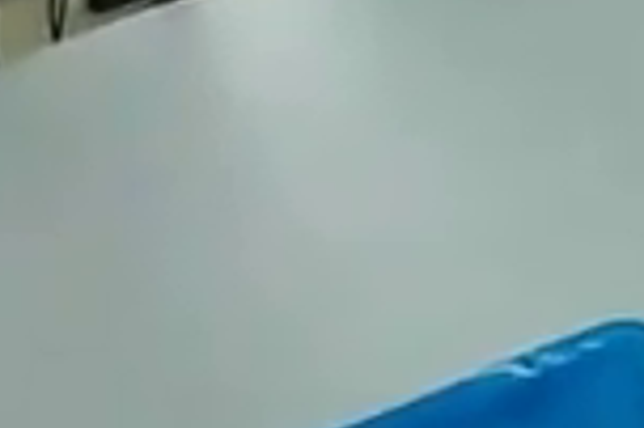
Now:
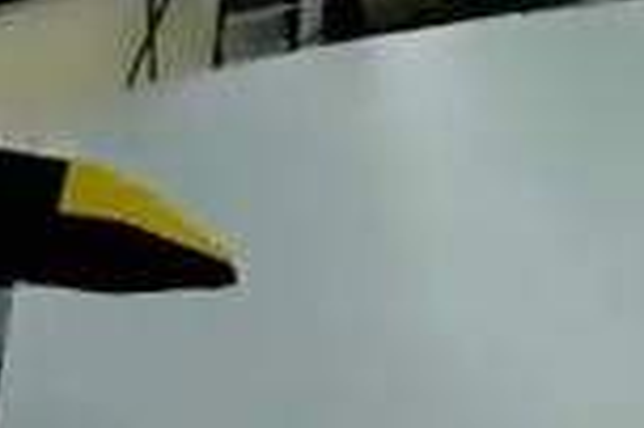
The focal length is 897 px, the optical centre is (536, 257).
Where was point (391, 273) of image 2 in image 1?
[163, 221]
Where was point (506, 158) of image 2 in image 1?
[295, 91]
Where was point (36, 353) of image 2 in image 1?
out of view
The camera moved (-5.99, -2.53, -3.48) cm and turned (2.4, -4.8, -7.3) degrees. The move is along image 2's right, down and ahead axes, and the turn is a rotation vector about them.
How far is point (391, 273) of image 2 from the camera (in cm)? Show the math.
Same point in image 1: (163, 221)
Lens distortion: too large to triangulate
Estimated depth ≈ 40.6 cm
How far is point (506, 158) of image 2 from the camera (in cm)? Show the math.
Same point in image 1: (295, 91)
Lens distortion: too large to triangulate
Estimated depth ≈ 49.9 cm
